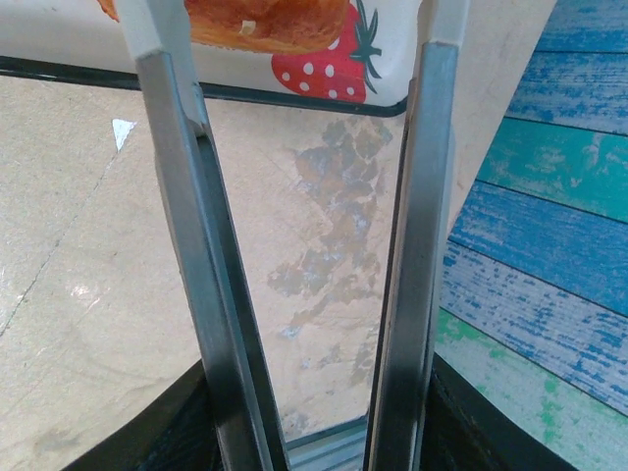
How far off is point (217, 438) from whoever took this picture, in centimetres? Answer in JSON.
Answer: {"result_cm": 7.9}
How far off is point (430, 85) from whoever took this picture, in centimetres? Answer in JSON.
Answer: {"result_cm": 7.2}
How far off is point (272, 88) from whoever took this picture, in centimetres? Answer in JSON.
Answer: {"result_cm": 20.2}
How far off is point (129, 153) from whoever took this picture, in centimetres? Answer in JSON.
Answer: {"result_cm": 17.8}
How far off is point (213, 445) from whoever took this picture, in centimetres? Answer in JSON.
Answer: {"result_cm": 7.9}
How far off is point (253, 148) from whoever took this picture, in centimetres? Answer in JSON.
Answer: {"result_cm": 22.0}
What's the camera's distance to point (430, 118), in centimetres? Answer in JSON.
Answer: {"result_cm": 7.2}
